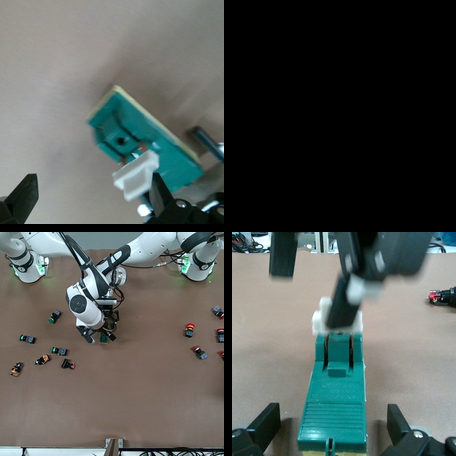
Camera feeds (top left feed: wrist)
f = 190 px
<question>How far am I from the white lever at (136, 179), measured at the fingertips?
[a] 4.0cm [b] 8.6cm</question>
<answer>a</answer>
